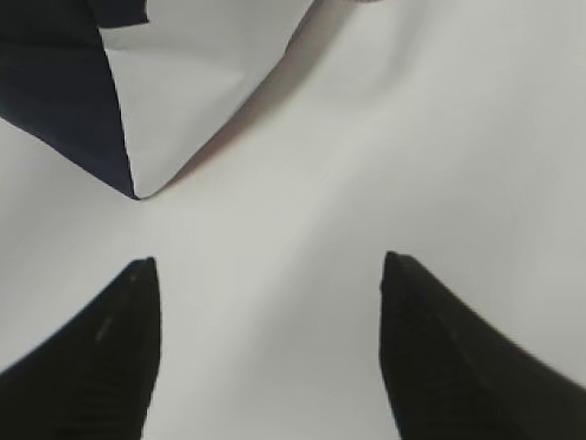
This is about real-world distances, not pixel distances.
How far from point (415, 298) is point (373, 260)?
179mm

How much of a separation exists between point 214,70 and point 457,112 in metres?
0.145

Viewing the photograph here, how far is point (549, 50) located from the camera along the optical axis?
32.6cm

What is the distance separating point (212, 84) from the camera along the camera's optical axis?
0.234 meters

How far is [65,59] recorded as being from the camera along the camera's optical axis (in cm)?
20.6

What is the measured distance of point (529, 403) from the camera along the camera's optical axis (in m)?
0.073

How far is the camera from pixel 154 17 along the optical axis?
0.622 feet

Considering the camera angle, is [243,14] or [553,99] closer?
[243,14]

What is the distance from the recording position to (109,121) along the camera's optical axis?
23.3 cm

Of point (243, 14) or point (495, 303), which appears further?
point (495, 303)

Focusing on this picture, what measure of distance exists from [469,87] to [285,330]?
165 mm

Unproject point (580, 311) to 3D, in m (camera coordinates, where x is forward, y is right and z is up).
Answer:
(0.271, 0.129, -0.040)

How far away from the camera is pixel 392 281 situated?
0.367ft

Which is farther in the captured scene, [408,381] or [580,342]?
[580,342]

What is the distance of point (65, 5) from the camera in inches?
6.98

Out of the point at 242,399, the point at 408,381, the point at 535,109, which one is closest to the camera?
the point at 408,381

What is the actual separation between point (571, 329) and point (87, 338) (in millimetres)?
239

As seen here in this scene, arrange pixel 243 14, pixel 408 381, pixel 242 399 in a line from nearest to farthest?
1. pixel 408 381
2. pixel 243 14
3. pixel 242 399

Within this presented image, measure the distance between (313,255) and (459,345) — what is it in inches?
7.56

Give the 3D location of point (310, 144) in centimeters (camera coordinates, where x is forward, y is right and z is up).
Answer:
(30.1, 0.9, 4.0)

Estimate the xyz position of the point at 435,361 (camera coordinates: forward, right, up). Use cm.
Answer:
(9.2, 2.2, -2.1)

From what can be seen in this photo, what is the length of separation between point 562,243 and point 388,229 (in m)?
0.082

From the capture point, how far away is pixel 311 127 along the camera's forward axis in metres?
0.305
